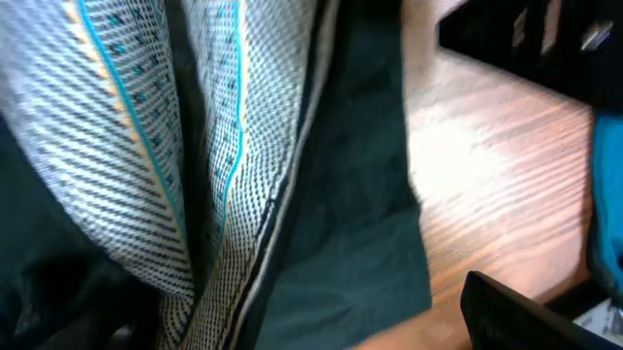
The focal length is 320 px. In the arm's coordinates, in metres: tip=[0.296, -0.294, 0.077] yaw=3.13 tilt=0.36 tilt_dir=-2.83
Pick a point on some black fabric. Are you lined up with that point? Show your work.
Black fabric: at (361, 224)
Going straight down, the gripper lands at: (257, 187)
Gap right in the picture ≈ 0.067 m
Gap up in the picture ≈ -0.035 m
Picture right, in the arm's axes = (cos(yaw), sin(yaw)) = (cos(3.13), sin(3.13)) = (-1.000, 0.012)
Picture up, in the arm's axes = (-sin(yaw), cos(yaw)) = (-0.012, -1.000)
Move = gap right × picture right + gap up × picture up = 0.067 × (-1.000, 0.012) + (-0.035) × (-0.012, -1.000) = (-0.067, 0.036) m
Target = tip + move = (0.296, -0.294) + (-0.067, 0.036) = (0.229, -0.258) m
Distance to move = √((-0.067)² + 0.036²) = 0.076 m
Lined up (within 0.02 m)? 0.076 ≥ 0.02, so no
